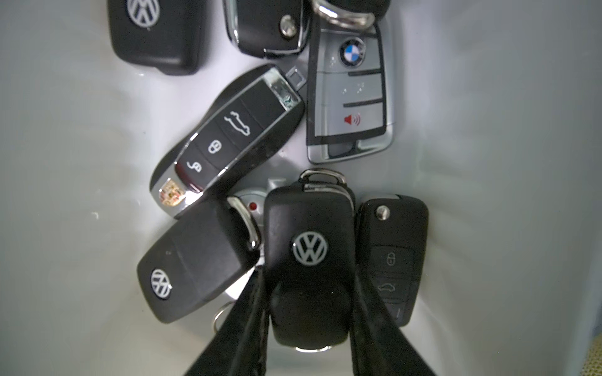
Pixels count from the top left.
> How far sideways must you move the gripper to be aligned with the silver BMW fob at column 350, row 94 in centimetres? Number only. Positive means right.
2.1
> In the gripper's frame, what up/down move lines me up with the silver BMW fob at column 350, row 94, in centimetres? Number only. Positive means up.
8.0
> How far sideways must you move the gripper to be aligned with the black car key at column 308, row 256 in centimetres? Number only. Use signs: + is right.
0.2
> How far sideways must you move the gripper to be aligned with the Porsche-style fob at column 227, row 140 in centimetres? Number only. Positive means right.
-3.3
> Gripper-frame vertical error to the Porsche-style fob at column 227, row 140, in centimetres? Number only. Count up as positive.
6.4
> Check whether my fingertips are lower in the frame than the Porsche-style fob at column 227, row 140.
yes
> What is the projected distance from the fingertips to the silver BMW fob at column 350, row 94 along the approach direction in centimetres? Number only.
4.3
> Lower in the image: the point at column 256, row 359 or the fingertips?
the point at column 256, row 359
